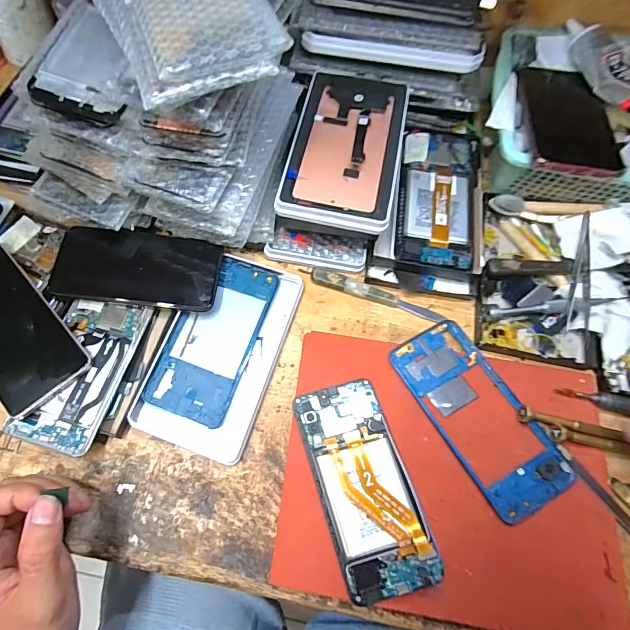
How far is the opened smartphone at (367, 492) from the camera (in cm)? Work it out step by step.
Edge pixels: (336, 385), (400, 596)
True size across the view ≈ 17.2 cm
Size in the image = √((400 − 336)² + (596 − 385)²) = 220 px
Focal length ≈ 400 px
Depth = focal length × true size / size in the image = 400 × 17.2 / 220 = 31.3 cm
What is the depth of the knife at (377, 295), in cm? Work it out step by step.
Edge pixels: (310, 272), (445, 317)
True size across the view ≈ 13.9 cm
Size in the image = √((445 − 310)² + (317 − 272)²) = 142 px
Depth = focal length × true size / size in the image = 400 × 13.9 / 142 = 39.2 cm
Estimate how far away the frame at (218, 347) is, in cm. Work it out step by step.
Edge pixels: (245, 261), (180, 416)
True size across the view ≈ 15.5 cm
Size in the image = √((245 − 180)² + (416 − 261)²) = 168 px
Depth = focal length × true size / size in the image = 400 × 15.5 / 168 = 36.9 cm
